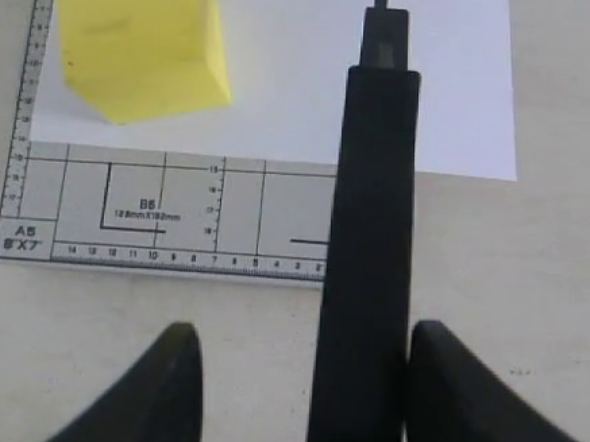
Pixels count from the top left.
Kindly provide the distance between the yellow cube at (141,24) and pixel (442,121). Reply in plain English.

They're about 0.148 metres apart.

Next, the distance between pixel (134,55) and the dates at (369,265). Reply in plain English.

I don't see any dates in this image.

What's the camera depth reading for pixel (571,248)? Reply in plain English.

That's 0.336 metres.

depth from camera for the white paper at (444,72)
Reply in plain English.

Looks like 0.334 metres.

